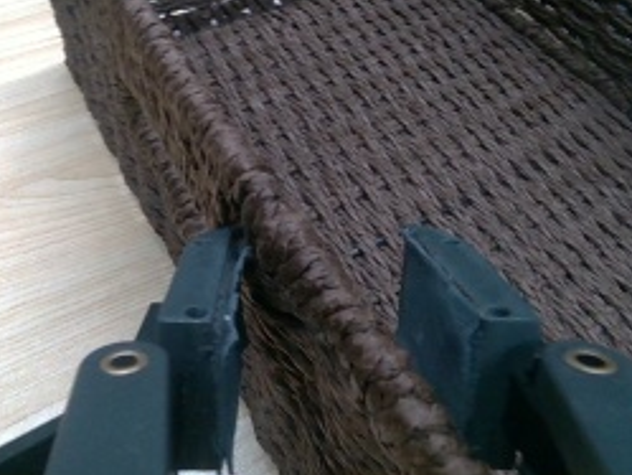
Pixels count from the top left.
Report the point-to-point distance between the basket located at (184, 125) and the point at (19, 415).
Answer:
Around 4.9 in.
Report the point-to-point distance between the point at (595, 3) and the point at (463, 133).
Answer:
Around 4.3 in.
Report the point-to-point distance between the point at (298, 19) and the point at (447, 430).
Answer:
Around 11.5 in.
Report the point-to-point distance between the point at (328, 339) and the point at (257, 458).
Answer:
Around 4.5 in.
Looking at this photo, would you say the basket located at (184, 125) is nearer to the camera than the point at (595, 3)? (Y/N)
Answer:
Y.
What's the camera depth reading for the point at (447, 430)?
Answer:
Around 2.7 in.
Ranking the point at (328, 339) and the point at (298, 19) by distance from the camera, which comes out farther?
Answer:
The point at (298, 19).
